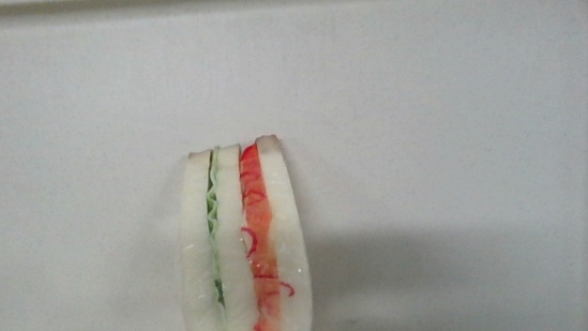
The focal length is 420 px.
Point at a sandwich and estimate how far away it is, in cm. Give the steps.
Pixel: (246, 287)
Opposite edges: (184, 316), (312, 303)
Apparent size = sqrt((312 - 184)^2 + (316 - 303)^2) = 129 px
Physical size ≈ 4.8 cm
Distance from the camera = focal length * physical size / apparent size = 420 * 4.8 / 129 = 15.6 cm
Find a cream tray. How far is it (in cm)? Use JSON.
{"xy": [466, 126], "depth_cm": 21.5}
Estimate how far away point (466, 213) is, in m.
0.221
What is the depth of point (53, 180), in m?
0.213
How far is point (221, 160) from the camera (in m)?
0.184
